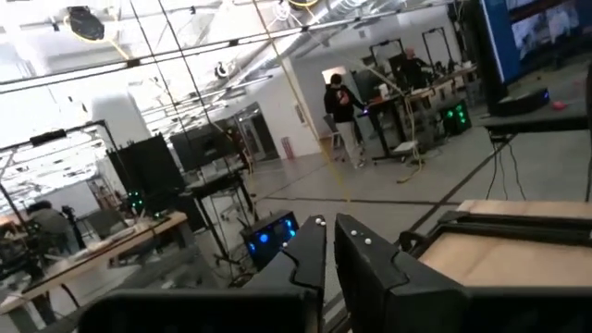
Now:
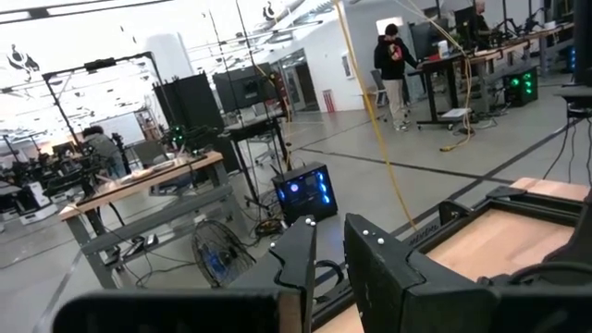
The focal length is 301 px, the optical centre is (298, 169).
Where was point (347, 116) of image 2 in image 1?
[306, 160]
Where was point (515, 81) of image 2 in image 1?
[450, 113]
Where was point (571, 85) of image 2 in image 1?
[487, 116]
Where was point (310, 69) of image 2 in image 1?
[266, 120]
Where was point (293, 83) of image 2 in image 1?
[251, 135]
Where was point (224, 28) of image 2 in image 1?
[178, 89]
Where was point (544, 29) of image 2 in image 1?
[463, 68]
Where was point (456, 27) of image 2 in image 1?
[392, 71]
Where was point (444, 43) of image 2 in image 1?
[384, 86]
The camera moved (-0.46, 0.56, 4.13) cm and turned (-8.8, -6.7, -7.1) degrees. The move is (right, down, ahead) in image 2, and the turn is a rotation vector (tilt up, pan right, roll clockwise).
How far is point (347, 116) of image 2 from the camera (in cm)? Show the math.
Match in image 1: (306, 160)
Lens distortion: small
Corrected for the turn = (306, 160) rotated by (8.8, 6.7, 7.1) degrees = (346, 116)
Parallax in x = 346 - 347 = -1 px, too small to triangulate
Estimated depth ≈ 616.7 cm
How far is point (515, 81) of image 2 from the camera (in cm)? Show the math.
Match in image 1: (450, 113)
Lens distortion: small
Corrected for the turn = (450, 113) rotated by (8.8, 6.7, 7.1) degrees = (514, 82)
Parallax in x = 514 - 515 = -1 px, too small to triangulate
Estimated depth ≈ 412.7 cm
